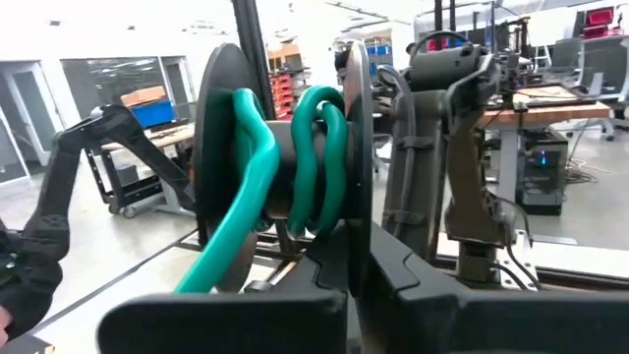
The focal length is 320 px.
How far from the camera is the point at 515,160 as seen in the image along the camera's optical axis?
2.052 m

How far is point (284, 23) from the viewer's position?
14.846 feet

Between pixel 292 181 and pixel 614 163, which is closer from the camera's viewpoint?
pixel 292 181

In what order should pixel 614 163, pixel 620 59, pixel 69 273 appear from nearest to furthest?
pixel 69 273 → pixel 614 163 → pixel 620 59

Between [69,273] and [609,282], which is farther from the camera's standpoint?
[69,273]

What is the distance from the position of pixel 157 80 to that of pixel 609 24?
6144 mm

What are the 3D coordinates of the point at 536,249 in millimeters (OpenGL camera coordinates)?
(425, -140, -598)

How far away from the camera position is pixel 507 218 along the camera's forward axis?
1.565 feet

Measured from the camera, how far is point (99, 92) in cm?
476.3

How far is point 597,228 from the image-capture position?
1.984m

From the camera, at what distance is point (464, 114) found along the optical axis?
0.295 meters

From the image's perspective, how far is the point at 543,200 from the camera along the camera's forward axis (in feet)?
7.457

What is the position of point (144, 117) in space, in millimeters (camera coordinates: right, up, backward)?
(-1743, 603, -3280)

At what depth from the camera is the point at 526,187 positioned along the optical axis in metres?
2.311

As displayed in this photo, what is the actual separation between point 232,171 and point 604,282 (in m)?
0.613

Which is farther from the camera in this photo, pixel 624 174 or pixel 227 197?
pixel 624 174

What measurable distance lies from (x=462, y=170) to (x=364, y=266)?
1.222 feet

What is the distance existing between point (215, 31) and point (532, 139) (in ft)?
15.869

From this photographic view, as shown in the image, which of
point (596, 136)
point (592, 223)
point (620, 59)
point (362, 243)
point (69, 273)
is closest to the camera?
point (362, 243)

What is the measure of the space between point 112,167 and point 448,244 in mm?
3800

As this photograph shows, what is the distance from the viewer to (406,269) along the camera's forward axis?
6.6 cm

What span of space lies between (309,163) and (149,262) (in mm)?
2834

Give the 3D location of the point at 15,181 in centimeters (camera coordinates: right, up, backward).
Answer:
(-427.0, -8.5, -451.2)
